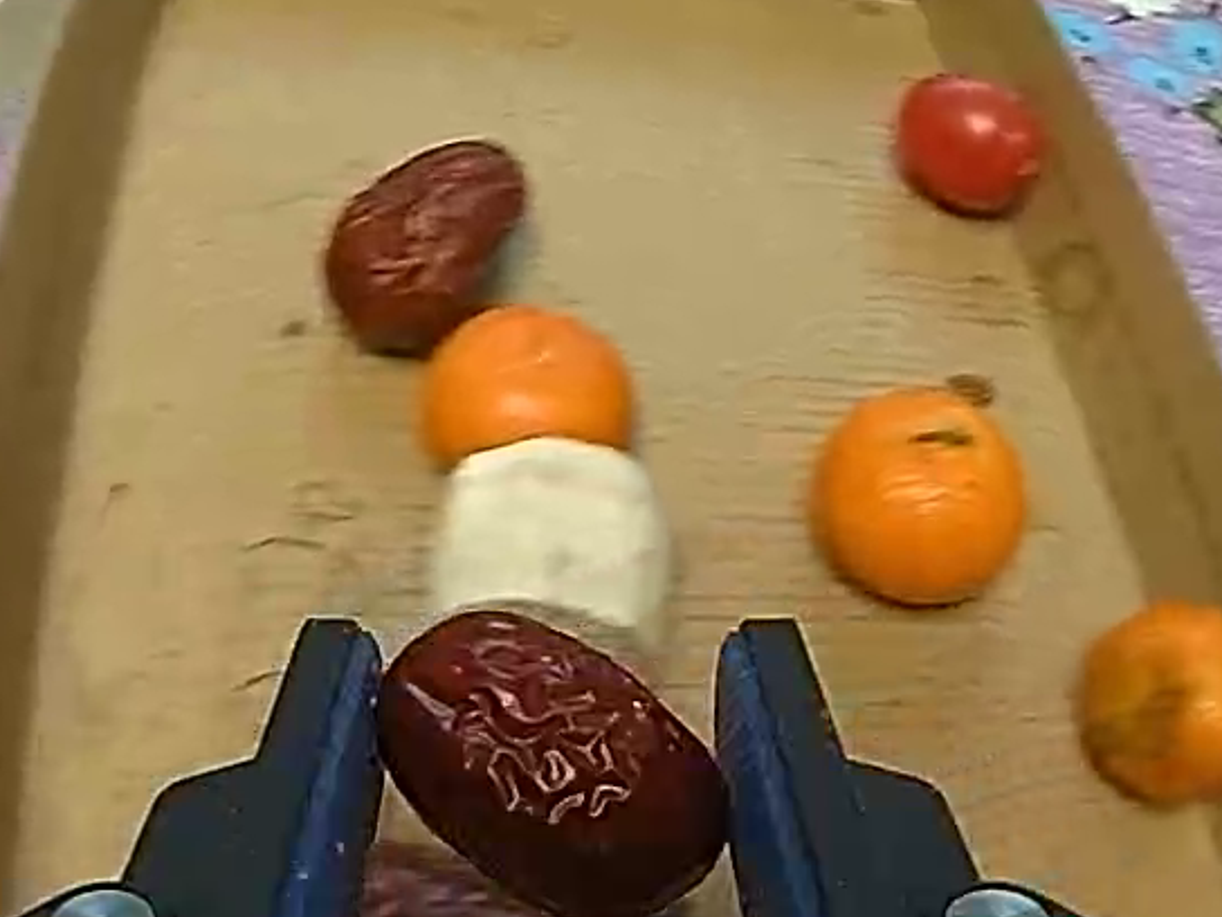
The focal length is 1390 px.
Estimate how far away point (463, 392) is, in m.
0.212
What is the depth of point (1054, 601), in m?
0.232
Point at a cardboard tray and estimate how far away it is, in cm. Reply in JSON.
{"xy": [695, 21], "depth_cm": 32.6}
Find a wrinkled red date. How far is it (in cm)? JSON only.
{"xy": [520, 740], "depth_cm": 10.9}
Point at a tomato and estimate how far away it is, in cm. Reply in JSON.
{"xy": [969, 142], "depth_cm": 28.3}
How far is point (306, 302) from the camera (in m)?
0.249
